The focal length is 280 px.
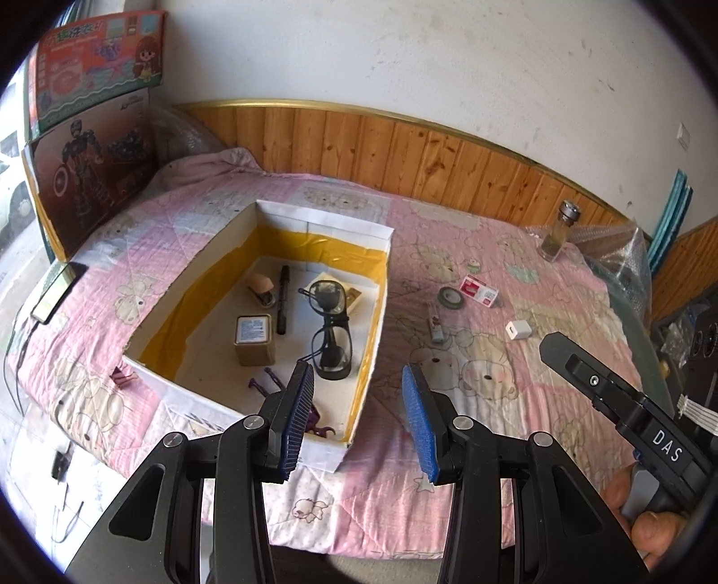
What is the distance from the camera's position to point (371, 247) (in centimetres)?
41.3

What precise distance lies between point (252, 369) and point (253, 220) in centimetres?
22.9

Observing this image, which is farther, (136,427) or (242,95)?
(242,95)

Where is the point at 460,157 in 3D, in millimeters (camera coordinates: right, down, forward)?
(287, -385, 651)

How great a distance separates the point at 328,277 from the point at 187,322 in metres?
0.223

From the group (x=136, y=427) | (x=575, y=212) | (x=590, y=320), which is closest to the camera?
(x=136, y=427)

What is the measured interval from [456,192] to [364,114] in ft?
1.120

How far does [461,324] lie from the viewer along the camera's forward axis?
0.440 meters

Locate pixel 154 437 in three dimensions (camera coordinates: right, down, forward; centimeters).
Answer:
(-24.1, 16.7, 23.6)

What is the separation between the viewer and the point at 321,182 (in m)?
0.737

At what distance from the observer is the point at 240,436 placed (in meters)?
0.069

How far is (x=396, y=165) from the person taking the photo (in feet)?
2.304

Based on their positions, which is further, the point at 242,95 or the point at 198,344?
the point at 242,95

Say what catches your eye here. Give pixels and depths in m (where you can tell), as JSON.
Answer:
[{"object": "packet", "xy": [479, 290], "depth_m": 0.472}, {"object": "tape roll", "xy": [450, 298], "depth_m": 0.476}, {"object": "box", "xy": [379, 270]}, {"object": "tin", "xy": [254, 339], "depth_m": 0.307}, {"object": "pen", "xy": [284, 299], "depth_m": 0.408}, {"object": "charger", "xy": [518, 330], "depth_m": 0.424}]

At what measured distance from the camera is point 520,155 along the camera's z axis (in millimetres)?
608

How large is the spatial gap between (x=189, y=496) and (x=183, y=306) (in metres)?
0.279

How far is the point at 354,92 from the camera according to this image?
572mm

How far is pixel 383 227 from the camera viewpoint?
1.269 ft
